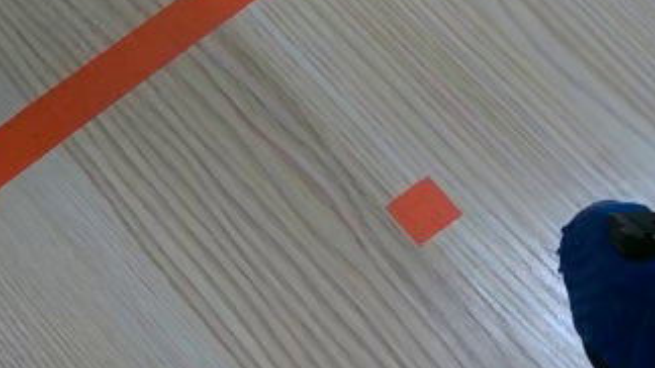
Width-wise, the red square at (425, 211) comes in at 1.9 centimetres.
